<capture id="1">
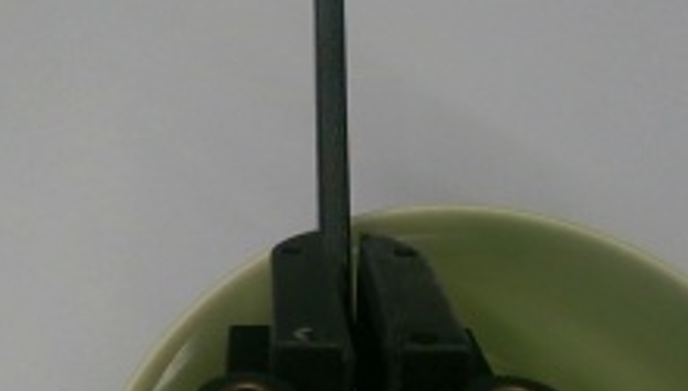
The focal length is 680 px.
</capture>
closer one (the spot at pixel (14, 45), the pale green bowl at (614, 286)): the pale green bowl at (614, 286)
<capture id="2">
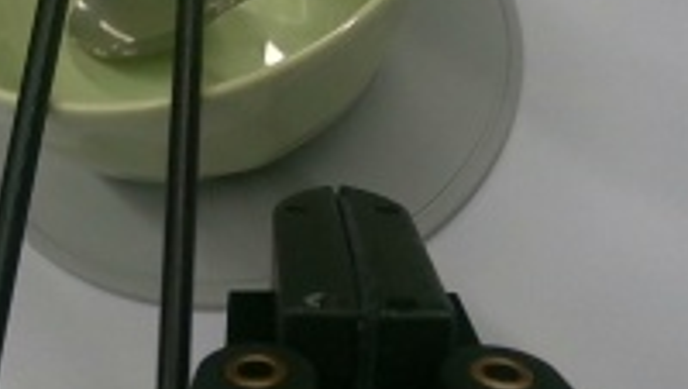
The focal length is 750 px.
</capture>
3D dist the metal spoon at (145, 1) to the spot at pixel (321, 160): 6 centimetres
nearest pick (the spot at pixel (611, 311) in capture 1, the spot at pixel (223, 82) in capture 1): the spot at pixel (611, 311) in capture 1
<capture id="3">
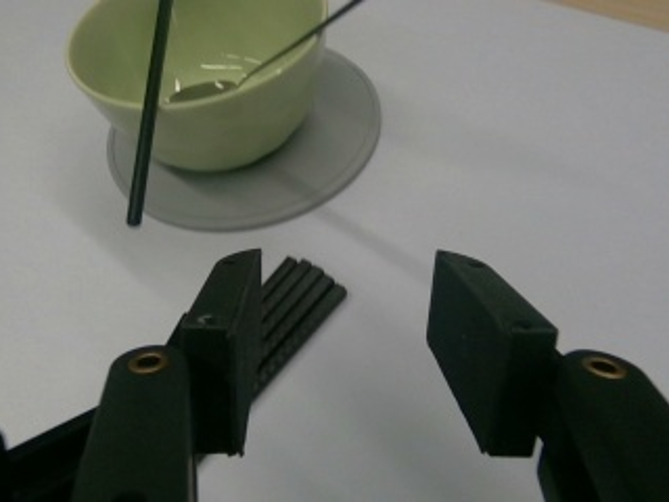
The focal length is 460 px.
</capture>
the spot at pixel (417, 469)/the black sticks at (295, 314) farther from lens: the black sticks at (295, 314)
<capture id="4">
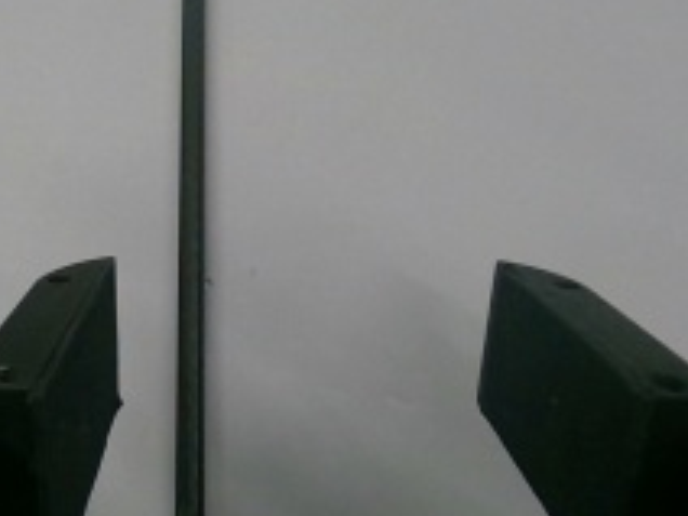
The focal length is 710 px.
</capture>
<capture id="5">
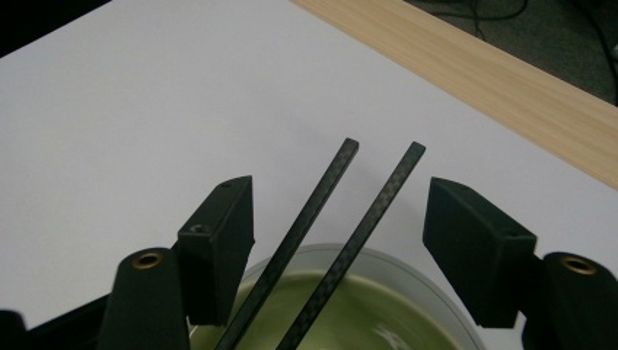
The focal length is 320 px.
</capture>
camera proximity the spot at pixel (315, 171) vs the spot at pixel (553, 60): the spot at pixel (315, 171)
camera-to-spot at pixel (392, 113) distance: 24 centimetres
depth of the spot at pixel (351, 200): 21 centimetres
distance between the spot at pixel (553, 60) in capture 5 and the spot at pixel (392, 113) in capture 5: 137 centimetres
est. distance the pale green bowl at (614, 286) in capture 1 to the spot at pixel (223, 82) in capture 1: 16 centimetres
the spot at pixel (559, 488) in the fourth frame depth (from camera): 8 centimetres
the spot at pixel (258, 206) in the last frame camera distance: 21 centimetres
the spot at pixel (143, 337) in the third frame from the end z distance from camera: 20 centimetres
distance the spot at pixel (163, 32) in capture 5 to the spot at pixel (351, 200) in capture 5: 23 centimetres
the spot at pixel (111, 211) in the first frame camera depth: 22 centimetres
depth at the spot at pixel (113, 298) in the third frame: 21 centimetres
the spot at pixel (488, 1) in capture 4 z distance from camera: 19 centimetres
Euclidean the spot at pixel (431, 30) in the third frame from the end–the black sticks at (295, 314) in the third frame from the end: 23 centimetres
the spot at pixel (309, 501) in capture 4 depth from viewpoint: 13 centimetres
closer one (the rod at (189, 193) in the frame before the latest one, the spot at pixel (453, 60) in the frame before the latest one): the rod at (189, 193) in the frame before the latest one
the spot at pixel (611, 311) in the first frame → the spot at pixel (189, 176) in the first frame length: 14 centimetres
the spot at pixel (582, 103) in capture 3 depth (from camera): 27 centimetres
